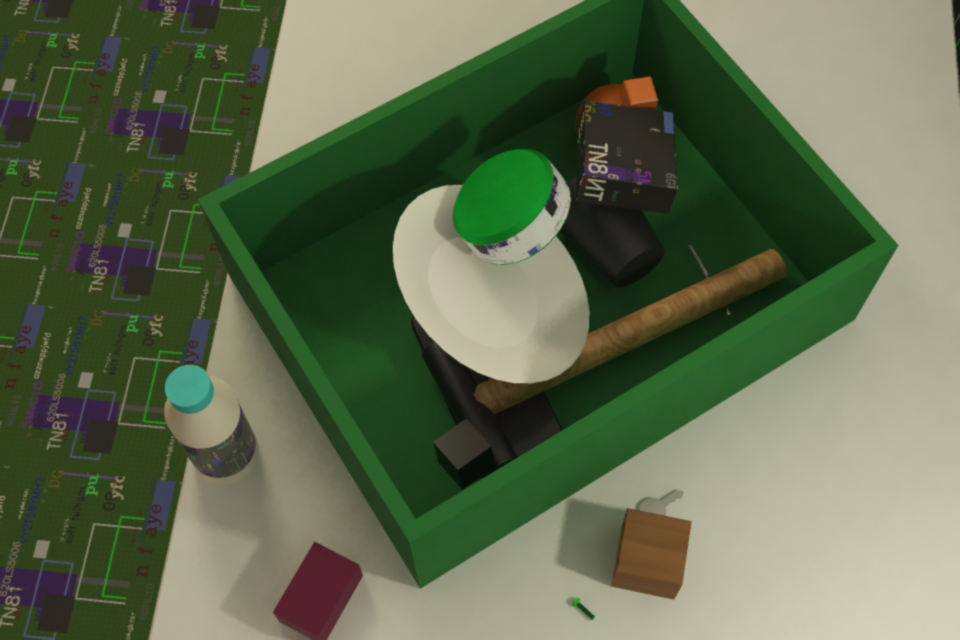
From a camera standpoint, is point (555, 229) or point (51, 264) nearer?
point (555, 229)

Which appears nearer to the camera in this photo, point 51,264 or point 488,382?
point 488,382

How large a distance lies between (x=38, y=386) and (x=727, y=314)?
1.28m

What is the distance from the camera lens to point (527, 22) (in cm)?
111.8

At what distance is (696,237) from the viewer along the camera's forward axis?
3.331 ft

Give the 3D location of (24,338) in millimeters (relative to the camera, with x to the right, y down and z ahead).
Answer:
(-713, 29, 1952)

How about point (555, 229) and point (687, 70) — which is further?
point (687, 70)

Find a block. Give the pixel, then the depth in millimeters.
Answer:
[464, 454], 866 millimeters

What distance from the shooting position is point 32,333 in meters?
1.96

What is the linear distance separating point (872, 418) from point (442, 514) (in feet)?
1.18

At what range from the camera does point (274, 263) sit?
3.306 ft

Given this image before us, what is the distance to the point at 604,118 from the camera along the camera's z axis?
961 mm

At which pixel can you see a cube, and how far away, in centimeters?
[639, 93], 97.5 centimeters

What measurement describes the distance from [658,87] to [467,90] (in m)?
0.19

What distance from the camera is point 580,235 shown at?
0.96m

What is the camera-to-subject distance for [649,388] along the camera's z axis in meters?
0.83

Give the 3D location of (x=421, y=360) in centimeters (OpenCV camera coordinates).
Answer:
(-4.6, 3.2, 97.1)

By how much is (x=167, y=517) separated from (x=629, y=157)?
1.13m

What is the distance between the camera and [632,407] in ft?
2.71
